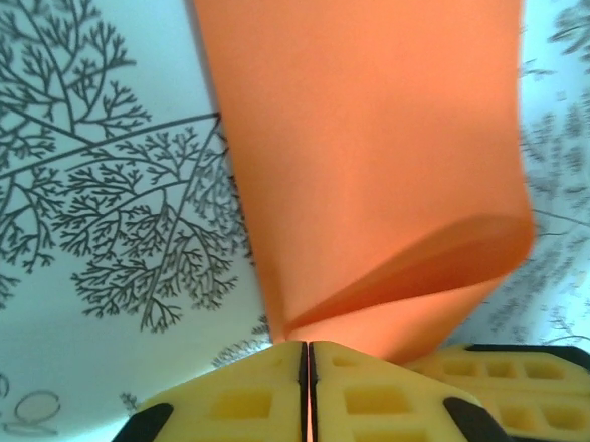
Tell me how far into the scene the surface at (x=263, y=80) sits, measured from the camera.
79 millimetres

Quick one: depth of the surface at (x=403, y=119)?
101 millimetres

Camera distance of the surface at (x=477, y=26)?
104 millimetres

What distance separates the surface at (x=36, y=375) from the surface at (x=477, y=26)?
132 millimetres

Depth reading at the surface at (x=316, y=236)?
98 millimetres

